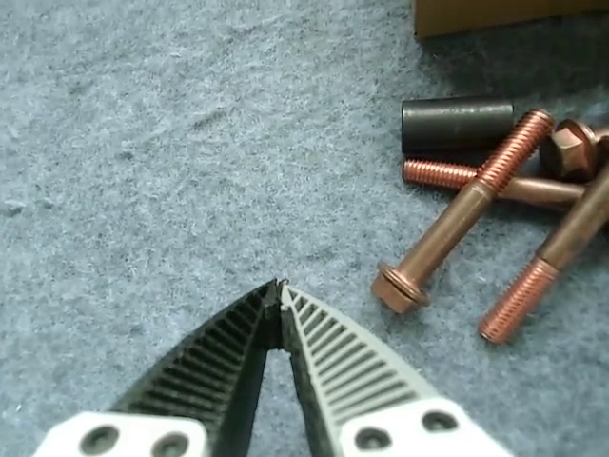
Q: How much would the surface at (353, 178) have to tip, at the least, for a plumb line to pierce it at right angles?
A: 0 deg
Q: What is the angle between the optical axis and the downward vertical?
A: 17 deg
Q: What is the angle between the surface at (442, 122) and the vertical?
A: 77 deg
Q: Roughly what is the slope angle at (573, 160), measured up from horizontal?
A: 32 deg
